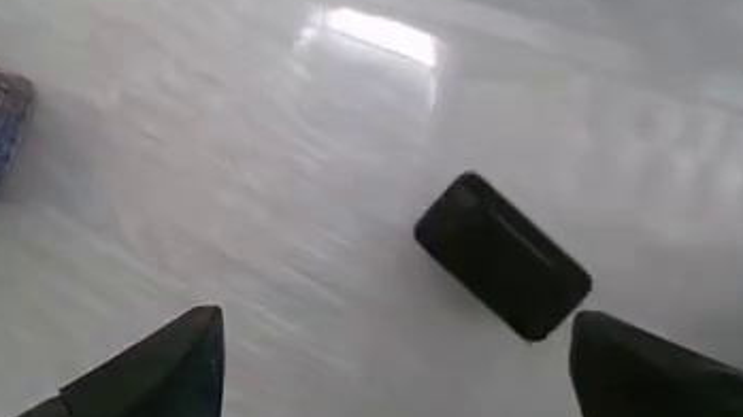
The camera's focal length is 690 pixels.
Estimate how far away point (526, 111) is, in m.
0.310
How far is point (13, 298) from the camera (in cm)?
35.1
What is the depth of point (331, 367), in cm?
32.4
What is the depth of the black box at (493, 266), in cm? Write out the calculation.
Real size ≈ 3.0 cm
Edges: (471, 292), (532, 224)
Size in pixels = √((532 - 471)² + (292 - 224)²) = 91 px
Distance = focal length · real size / size in pixels = 690 · 3.0 / 91 = 22.7 cm
